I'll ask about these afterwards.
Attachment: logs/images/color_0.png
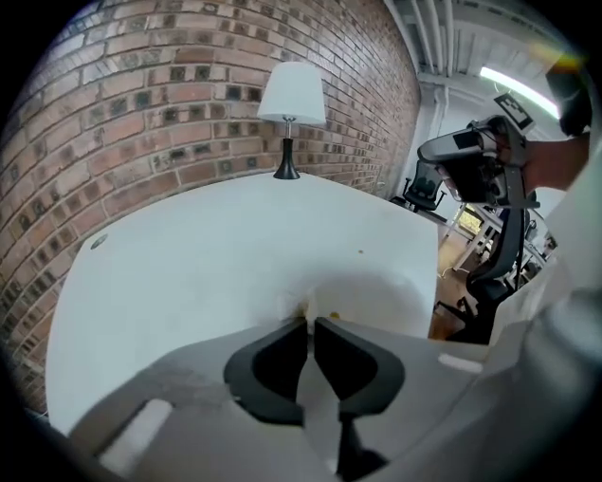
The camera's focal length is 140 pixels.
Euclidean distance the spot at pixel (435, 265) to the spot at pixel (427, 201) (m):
2.516
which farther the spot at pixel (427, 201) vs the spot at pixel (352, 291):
spot at pixel (427, 201)
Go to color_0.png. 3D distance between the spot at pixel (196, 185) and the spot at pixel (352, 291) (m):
0.518
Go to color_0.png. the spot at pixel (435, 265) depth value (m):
0.180
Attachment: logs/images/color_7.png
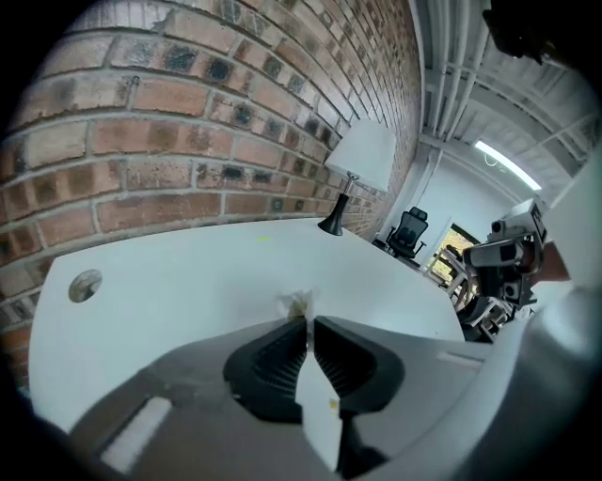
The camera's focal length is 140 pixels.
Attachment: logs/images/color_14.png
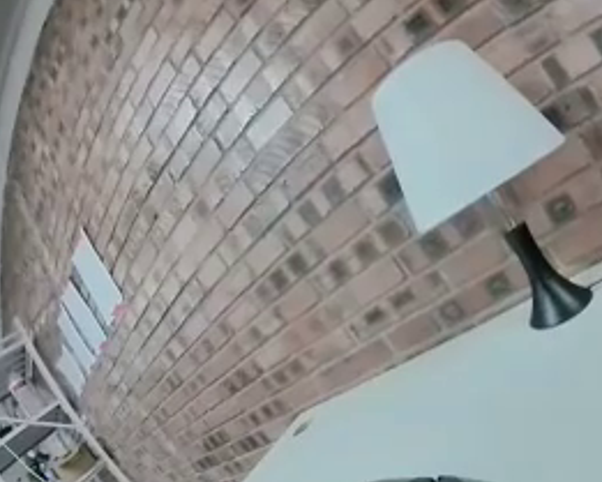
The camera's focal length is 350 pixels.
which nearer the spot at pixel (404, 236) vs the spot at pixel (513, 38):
spot at pixel (513, 38)
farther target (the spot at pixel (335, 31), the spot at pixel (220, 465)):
spot at pixel (220, 465)
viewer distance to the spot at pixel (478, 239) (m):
0.521
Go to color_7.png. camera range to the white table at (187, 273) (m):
0.158
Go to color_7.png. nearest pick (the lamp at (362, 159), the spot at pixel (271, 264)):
spot at pixel (271, 264)
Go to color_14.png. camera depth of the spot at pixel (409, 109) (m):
0.371
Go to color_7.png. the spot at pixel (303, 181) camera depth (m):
0.425
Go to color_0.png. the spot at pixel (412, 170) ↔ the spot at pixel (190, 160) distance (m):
3.511
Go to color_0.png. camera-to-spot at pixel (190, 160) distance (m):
0.341
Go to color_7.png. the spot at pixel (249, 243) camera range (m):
0.269
